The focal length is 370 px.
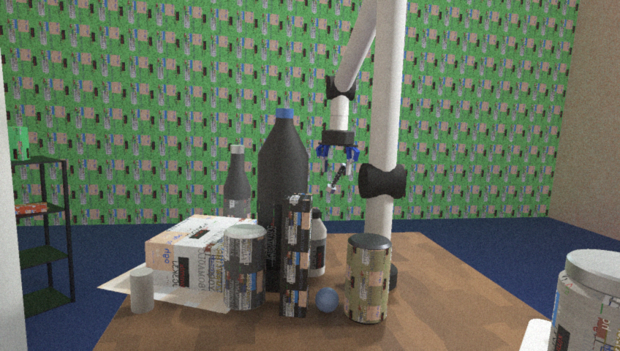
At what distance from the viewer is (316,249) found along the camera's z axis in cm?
68.7

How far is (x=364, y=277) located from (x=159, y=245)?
349 millimetres

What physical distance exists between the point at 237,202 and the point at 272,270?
0.720 feet

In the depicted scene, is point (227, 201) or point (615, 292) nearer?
point (615, 292)

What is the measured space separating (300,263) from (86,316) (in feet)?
5.844

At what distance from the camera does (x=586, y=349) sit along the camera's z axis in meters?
0.275

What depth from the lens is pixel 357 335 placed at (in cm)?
51.4

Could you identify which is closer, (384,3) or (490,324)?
(490,324)

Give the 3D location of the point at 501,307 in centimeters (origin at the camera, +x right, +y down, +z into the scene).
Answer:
(31.7, 21.9, 60.8)

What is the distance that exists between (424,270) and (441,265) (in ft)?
0.177

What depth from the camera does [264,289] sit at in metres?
0.581

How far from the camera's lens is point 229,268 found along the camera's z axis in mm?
555

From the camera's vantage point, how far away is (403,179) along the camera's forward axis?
2.040 ft

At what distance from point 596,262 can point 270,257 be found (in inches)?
17.60

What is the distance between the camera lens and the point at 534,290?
231.1cm

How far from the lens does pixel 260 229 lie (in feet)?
1.888

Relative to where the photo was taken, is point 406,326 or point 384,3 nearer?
point 406,326

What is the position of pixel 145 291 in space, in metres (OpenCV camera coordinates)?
(-0.244, 0.172, 0.545)

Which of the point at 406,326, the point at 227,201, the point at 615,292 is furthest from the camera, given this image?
the point at 227,201

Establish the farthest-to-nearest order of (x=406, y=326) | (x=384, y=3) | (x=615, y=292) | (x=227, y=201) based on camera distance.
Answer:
(x=227, y=201) > (x=384, y=3) > (x=406, y=326) > (x=615, y=292)

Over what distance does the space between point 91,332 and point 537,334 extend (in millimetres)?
1889

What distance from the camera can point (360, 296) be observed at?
53.3cm

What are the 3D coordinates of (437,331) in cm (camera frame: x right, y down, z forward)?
(18.5, 22.6, 53.1)
